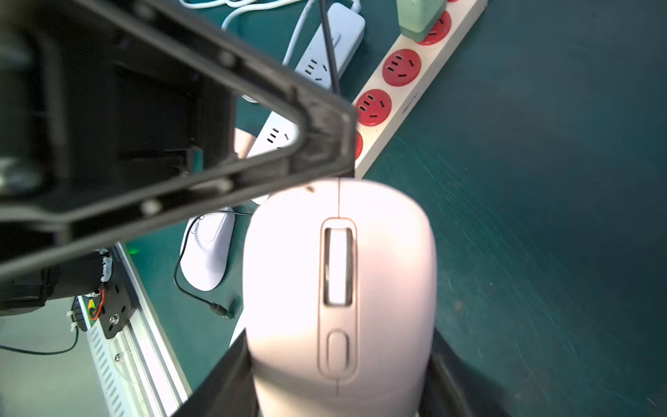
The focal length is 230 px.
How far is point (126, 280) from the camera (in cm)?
36.1
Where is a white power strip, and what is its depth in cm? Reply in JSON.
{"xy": [469, 15], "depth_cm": 21.6}
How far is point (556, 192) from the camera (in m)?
0.193
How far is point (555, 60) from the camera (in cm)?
21.0
